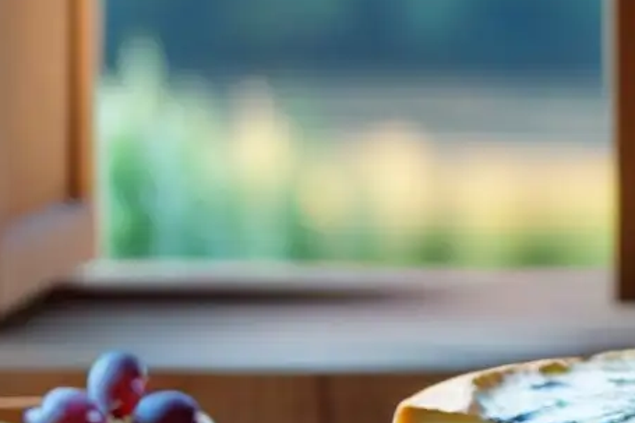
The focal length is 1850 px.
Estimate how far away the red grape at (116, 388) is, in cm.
100.7
